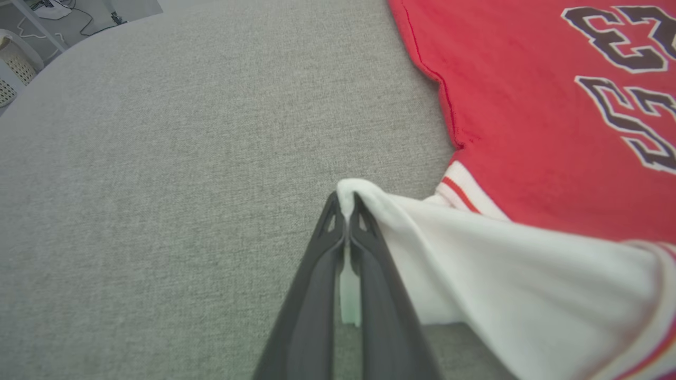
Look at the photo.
Can you tell how far the surface at [94, 162] is from the camera?
Answer:
about 14.4 cm
What's the camera depth reading for the surface at [130, 307]?
Answer:
about 10.2 cm
Not the pixel distance, the real one: how far is the surface at [130, 307] from the surface at [73, 302]?
Answer:
about 3.0 cm
depth of the surface at [490, 321]
Answer:
about 8.9 cm
Which is closest to the camera between the surface at [252, 125] and the surface at [215, 362]?
Answer:
the surface at [215, 362]
How far off is the surface at [73, 302] from whoever took this picture?
Answer:
about 10.5 cm
If I'm looking through this camera, how far away is the surface at [261, 253]?
Answer:
about 10.8 cm
Please compute the straight-line distance between the surface at [490, 321] and the surface at [215, 362].
Answer:
about 10.0 cm
